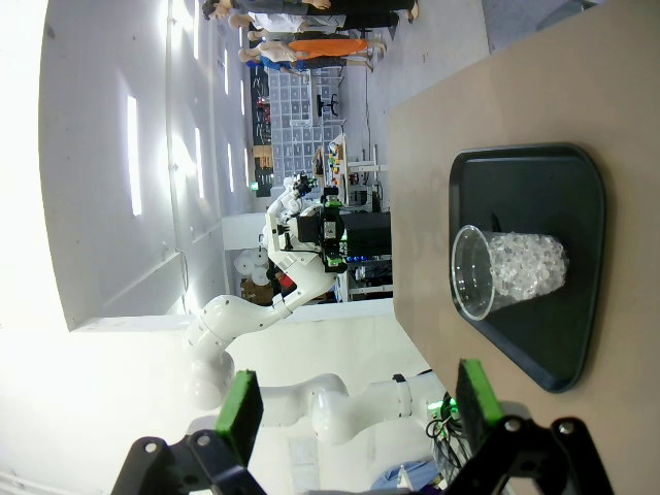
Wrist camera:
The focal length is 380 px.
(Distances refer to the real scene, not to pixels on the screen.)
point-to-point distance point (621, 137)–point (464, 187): 0.310 meters
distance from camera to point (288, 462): 1.033 meters
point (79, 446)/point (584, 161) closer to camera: point (584, 161)
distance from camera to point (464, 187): 0.552 meters
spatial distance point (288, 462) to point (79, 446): 0.818 meters
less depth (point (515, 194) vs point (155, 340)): point (515, 194)
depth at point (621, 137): 0.245 meters
